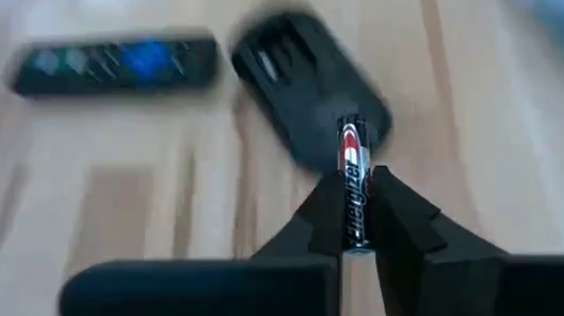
[request] How long is the remote at (149, 65), as best you can tell, in centimeters? Number only.
[reply] 13.8
[request] The remote at (149, 65) is how far from the camera, in centimeters? Number only.
[reply] 22.0
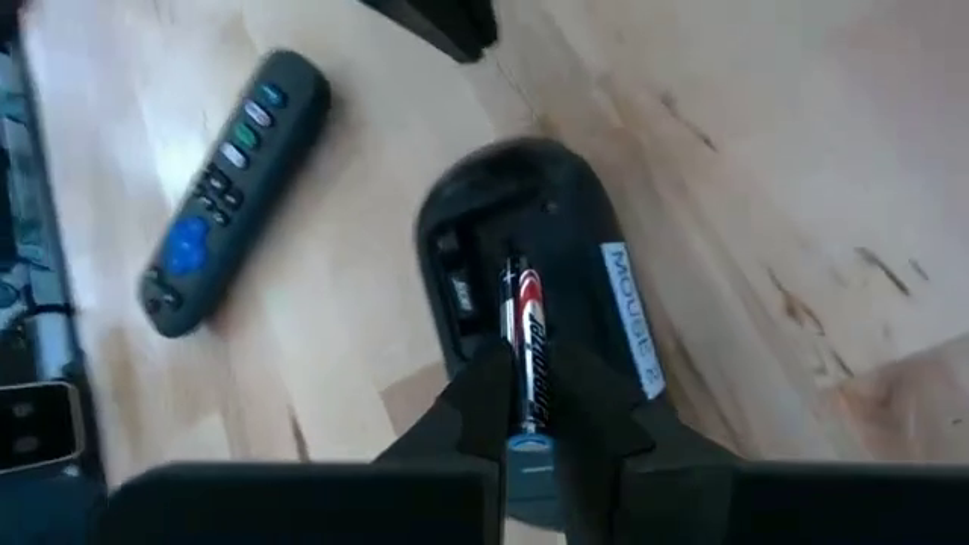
[request] The remote is how far from the camera, in centimeters? Number only.
[reply] 19.7
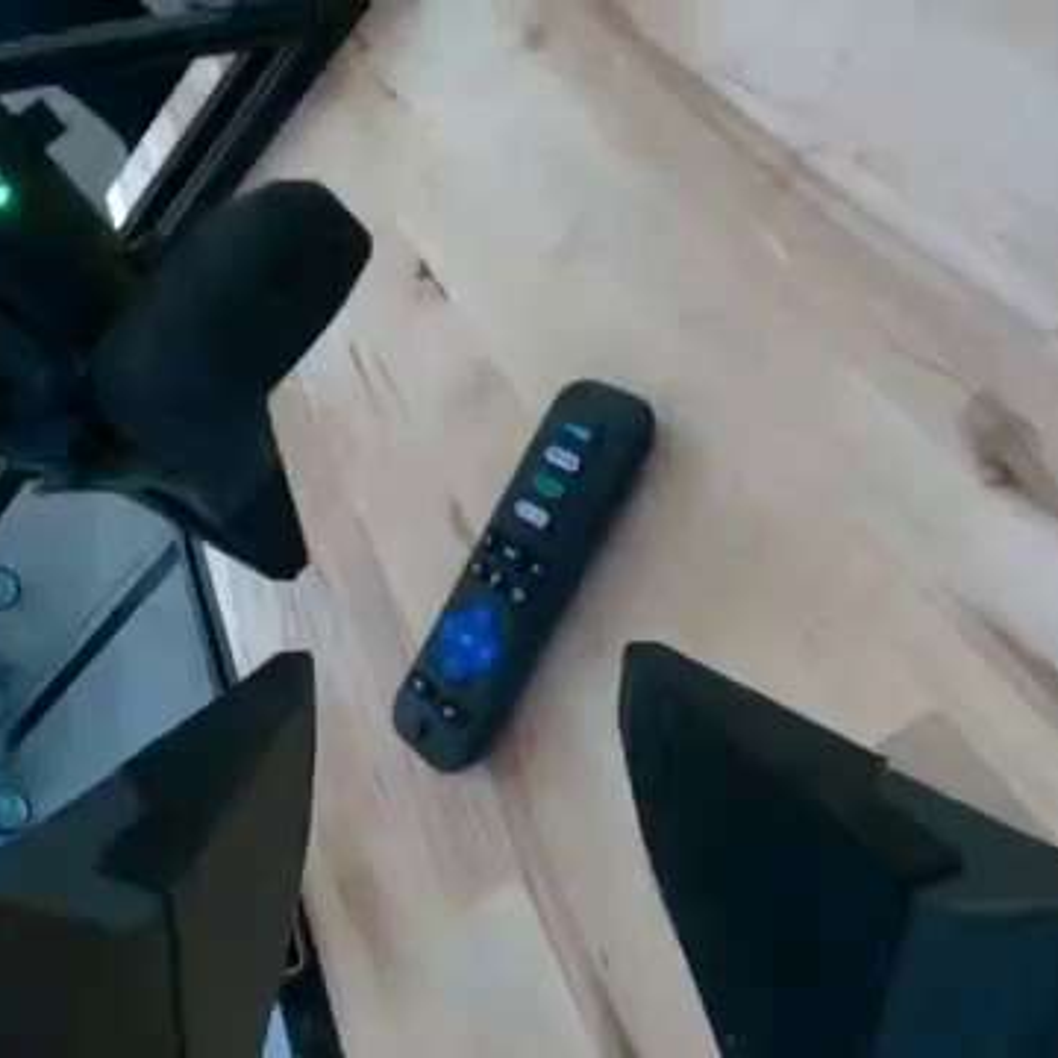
[request] The black remote is how far from the camera, in centimeters? Number only.
[reply] 30.8
